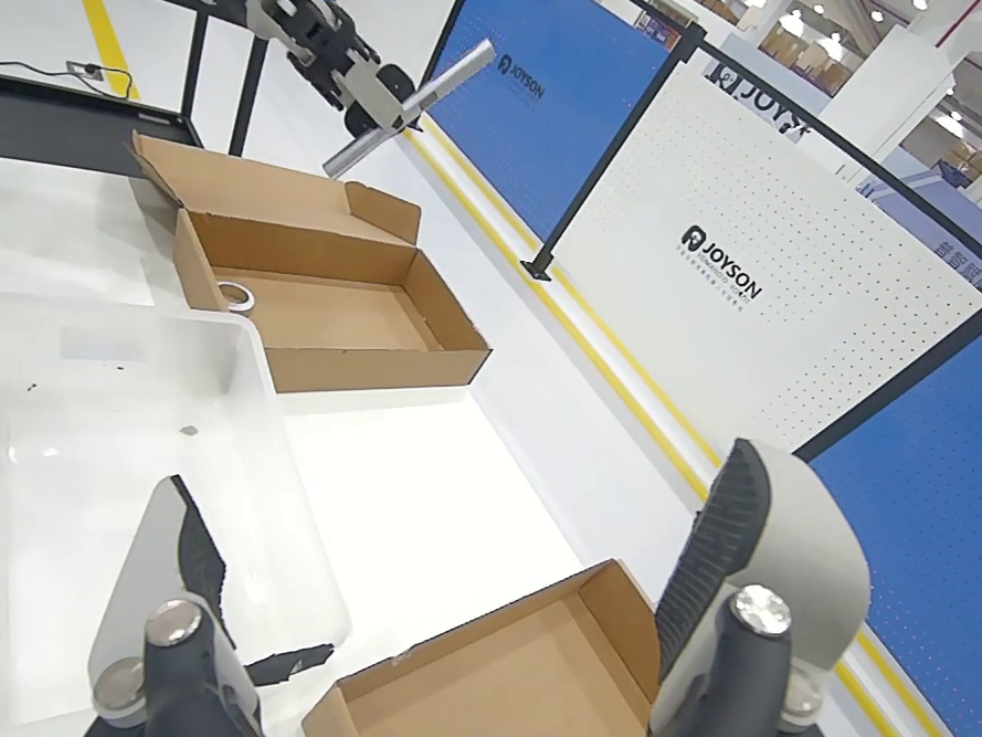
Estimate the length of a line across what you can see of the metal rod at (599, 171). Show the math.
Physical span ≈ 114.4 cm
Endpoints: (532, 275), (695, 24)
Span in the image = sqrt((695 - 532)^2 + (275 - 24)^2) = 299 px
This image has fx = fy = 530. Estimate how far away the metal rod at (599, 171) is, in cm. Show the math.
Distance from the camera = focal length * physical span / span in the image = 530 * 114.4 / 299 = 202.8 cm
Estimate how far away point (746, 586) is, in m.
0.08
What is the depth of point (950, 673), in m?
1.57
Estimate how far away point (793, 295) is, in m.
1.79
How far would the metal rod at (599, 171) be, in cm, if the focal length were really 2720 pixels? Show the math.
Distance from the camera = focal length * physical span / span in the image = 2720 * 114.4 / 299 = 1040.7 cm
